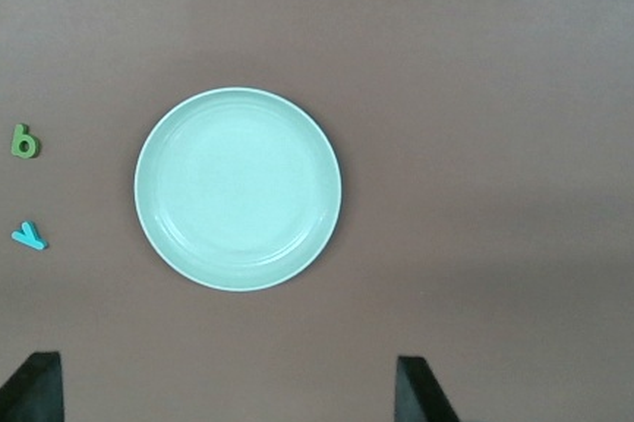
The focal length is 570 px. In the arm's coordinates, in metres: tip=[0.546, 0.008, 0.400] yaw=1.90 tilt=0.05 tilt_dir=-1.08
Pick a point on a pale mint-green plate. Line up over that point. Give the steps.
Pale mint-green plate: pixel (236, 175)
Going straight down, the gripper lands at: (278, 172)
Gap right in the picture ≈ -0.041 m
Gap up in the picture ≈ -0.003 m
Picture right, in the arm's axes = (cos(yaw), sin(yaw)) = (cos(1.90), sin(1.90)) = (-0.323, 0.946)
Picture up, in the arm's axes = (-sin(yaw), cos(yaw)) = (-0.946, -0.323)
Move = gap right * picture right + gap up * picture up = -0.041 * (-0.323, 0.946) + (-0.003) * (-0.946, -0.323) = (0.016, -0.038) m
Goal = tip + move = (0.546, 0.008) + (0.016, -0.038) = (0.562, -0.030) m
Length of the move = sqrt(0.016^2 + (-0.038)^2) = 0.041 m
Already lined up (within 0.02 m)? 0.041 >= 0.02, so no
